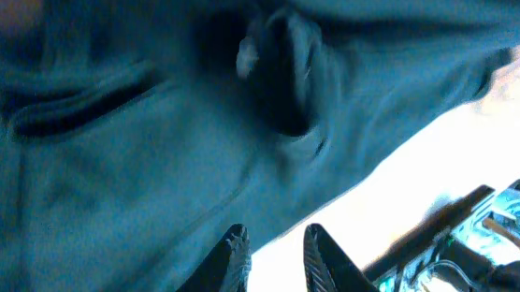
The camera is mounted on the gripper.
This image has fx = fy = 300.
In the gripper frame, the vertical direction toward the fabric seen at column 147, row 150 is down.
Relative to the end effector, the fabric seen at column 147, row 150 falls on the left.
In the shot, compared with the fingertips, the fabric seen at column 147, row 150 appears higher.
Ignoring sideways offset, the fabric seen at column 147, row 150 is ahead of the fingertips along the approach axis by 93 millimetres.
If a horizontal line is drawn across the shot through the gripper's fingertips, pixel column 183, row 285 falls below it.
